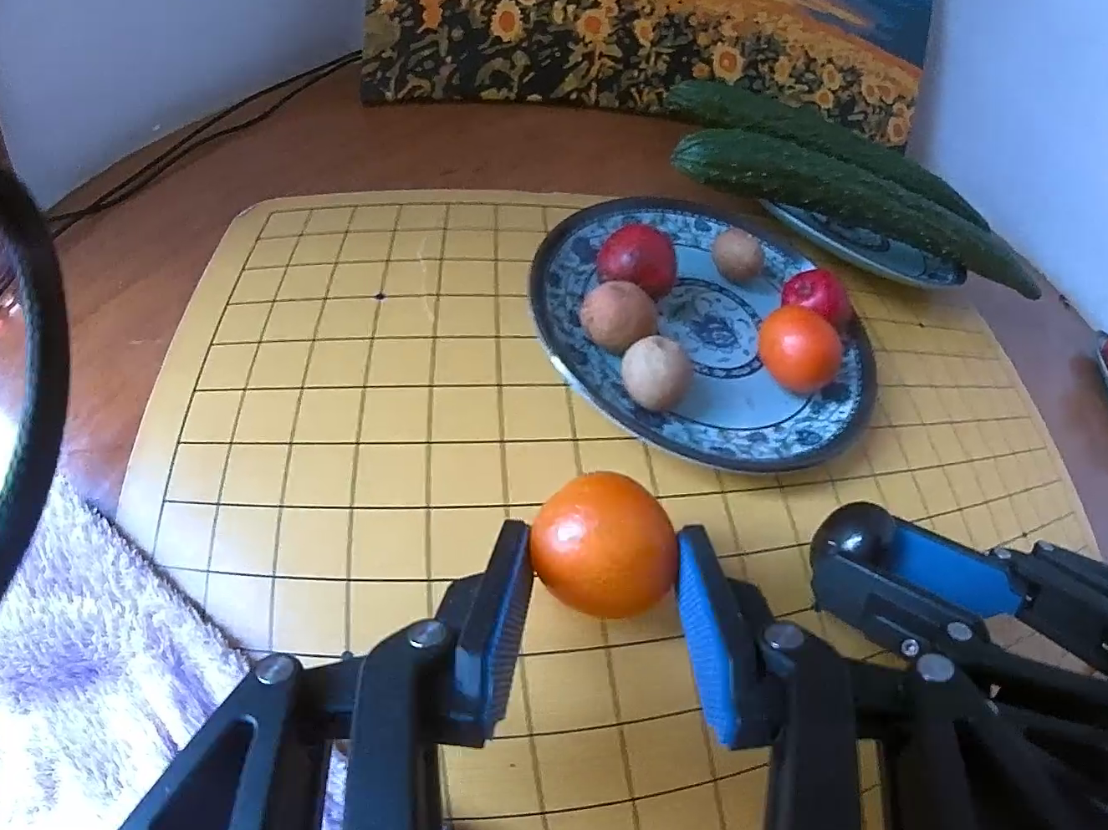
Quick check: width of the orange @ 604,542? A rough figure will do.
3 cm
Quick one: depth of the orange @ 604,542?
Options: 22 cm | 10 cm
10 cm
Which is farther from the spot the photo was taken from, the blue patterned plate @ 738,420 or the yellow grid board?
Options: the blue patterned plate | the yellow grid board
the blue patterned plate
